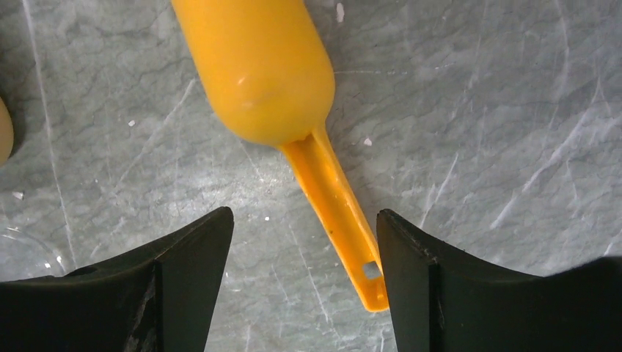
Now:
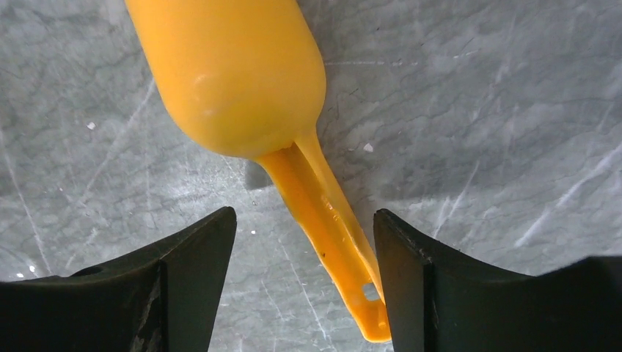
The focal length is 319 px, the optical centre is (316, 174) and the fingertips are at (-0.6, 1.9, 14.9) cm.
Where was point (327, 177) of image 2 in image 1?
[336, 166]
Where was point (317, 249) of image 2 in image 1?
[326, 228]
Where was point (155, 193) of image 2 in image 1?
[181, 184]
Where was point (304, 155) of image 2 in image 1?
[318, 145]
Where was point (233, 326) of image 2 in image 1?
[243, 312]
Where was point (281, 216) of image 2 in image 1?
[293, 203]
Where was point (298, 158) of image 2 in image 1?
[312, 149]
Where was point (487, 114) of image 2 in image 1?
[463, 114]
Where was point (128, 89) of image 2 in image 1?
[168, 92]
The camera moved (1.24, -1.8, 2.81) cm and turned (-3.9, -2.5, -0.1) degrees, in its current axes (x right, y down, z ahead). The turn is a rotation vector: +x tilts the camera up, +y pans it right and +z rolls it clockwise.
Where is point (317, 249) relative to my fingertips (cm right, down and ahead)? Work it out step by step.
Match in image 1: (326, 228)
Lens distortion: small
With the camera's turn undone = (326, 228) rotated by (3.9, 2.5, 0.1) degrees = (340, 206)
Parallax in y = 206 - 249 = -43 px
Pixels from centre = 206 - 174 = 32 px
Depth = (focal length · move down - pixels from centre · move ahead) / parallax = (319 · (-1.8) - 32 · 2.81) / (-43) = (-574.2 - 89.92) / (-43) = -664.12 / (-43) = 15.4 cm
Right of the camera = (x - centre x) · depth / focal length = (317 - 316) · 15.4 / 319 = 0.0 cm
Down from the camera = (y - centre y) · depth / focal length = (249 - 174) · 15.4 / 319 = 3.6 cm
From the fingertips = (right, down, depth) - fingertips = (0.0, 3.6, 15.4) - (-0.6, 1.9, 14.9) = (0.6, 1.7, 0.5) cm
If I closed now, would that point be between the fingertips? maybe
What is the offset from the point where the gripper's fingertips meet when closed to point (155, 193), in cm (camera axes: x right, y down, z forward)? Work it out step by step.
Match in image 1: (181, 184)
Lens distortion: small
With the camera's turn undone = (181, 184) rotated by (3.9, 2.5, 0.1) degrees = (197, 162)
Parallax in x = 197 - 155 = 42 px
Pixels from centre = 197 - 316 = -119 px
Depth = (focal length · move right - pixels from centre · move ahead) / parallax = (319 · 1.24 - (-119) · 2.81) / 42 = (395.56 - (-334.39)) / 42 = 729.95 / 42 = 17.4 cm
Right of the camera = (x - centre x) · depth / focal length = (155 - 316) · 17.4 / 319 = -8.8 cm
Down from the camera = (y - centre y) · depth / focal length = (193 - 174) · 17.4 / 319 = 1.0 cm
From the fingertips = (right, down, depth) - fingertips = (-8.8, 1.0, 17.4) - (-0.6, 1.9, 14.9) = (-8.2, -0.9, 2.5) cm
If I closed now, would that point be between the fingertips? no
